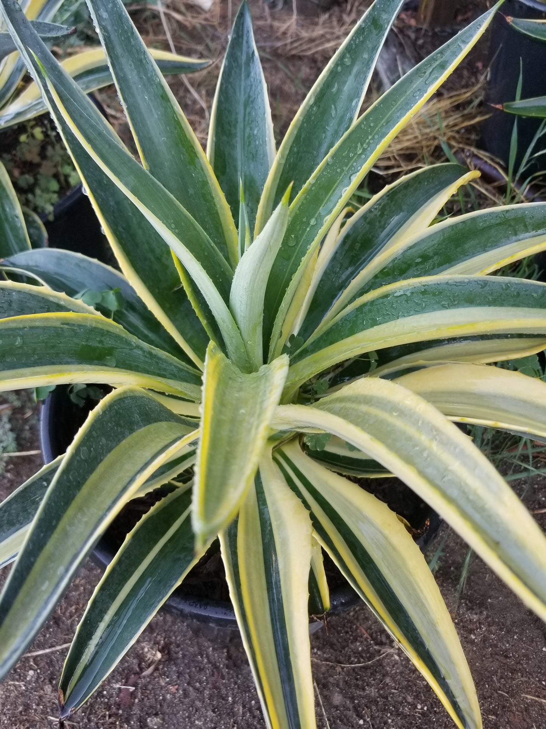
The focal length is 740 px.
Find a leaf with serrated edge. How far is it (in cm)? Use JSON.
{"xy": [129, 596], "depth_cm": 51.8}
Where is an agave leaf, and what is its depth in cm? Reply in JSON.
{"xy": [354, 170], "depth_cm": 48.3}
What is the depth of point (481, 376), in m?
0.525
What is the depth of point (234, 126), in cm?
59.5
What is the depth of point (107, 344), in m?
0.497
